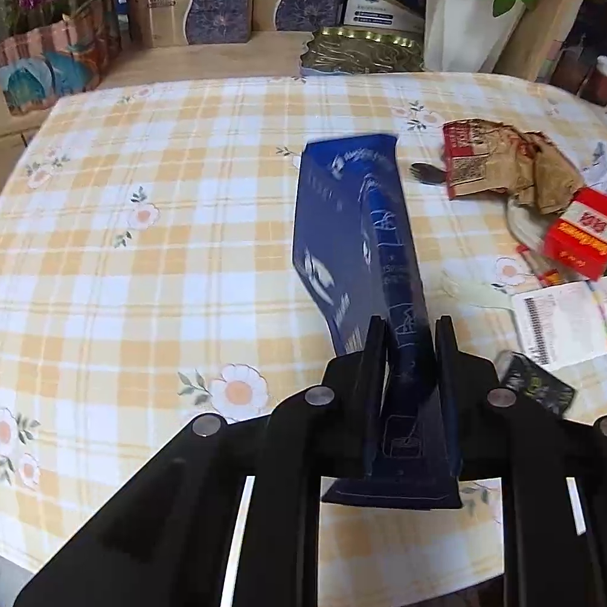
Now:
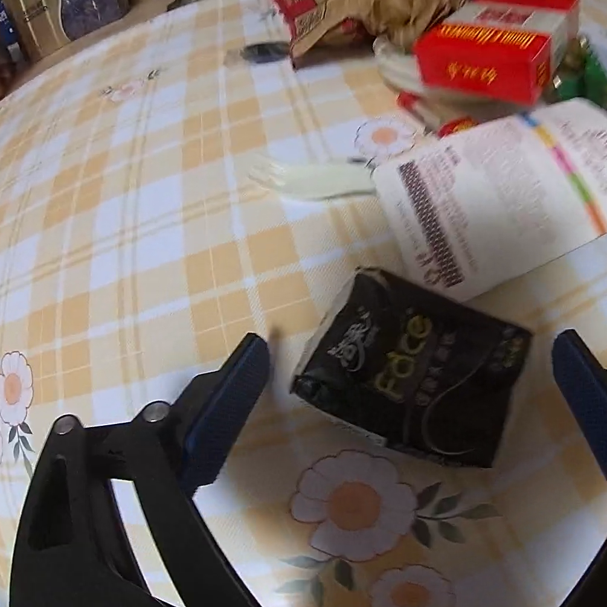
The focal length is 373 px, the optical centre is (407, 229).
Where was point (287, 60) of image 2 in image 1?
[443, 187]
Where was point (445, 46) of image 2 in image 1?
[562, 239]
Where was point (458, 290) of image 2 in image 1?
[546, 366]
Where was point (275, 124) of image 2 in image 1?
[445, 244]
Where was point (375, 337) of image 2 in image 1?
[522, 384]
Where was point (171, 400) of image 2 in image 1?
hidden
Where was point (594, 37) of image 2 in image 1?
out of view
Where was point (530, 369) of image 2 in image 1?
[568, 408]
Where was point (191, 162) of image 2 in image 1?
hidden
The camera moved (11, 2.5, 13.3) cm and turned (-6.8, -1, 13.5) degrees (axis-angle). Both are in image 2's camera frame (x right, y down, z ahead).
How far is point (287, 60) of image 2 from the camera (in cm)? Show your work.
In image 1: (443, 187)
Lens distortion: too large to triangulate
Depth by eye ≈ 23.4 cm
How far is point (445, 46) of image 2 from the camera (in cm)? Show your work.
In image 1: (562, 239)
Lens distortion: too large to triangulate
Depth by eye ≈ 14.7 cm
